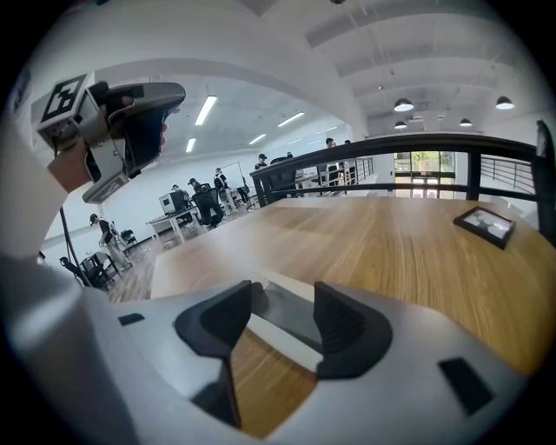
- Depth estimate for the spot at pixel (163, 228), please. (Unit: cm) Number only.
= 467.3
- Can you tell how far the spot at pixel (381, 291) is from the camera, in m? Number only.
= 0.140
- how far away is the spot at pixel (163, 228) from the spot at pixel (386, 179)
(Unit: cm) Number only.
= 1142.7
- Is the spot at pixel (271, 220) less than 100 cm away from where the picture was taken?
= Yes.
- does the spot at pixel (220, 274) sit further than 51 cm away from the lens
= No.
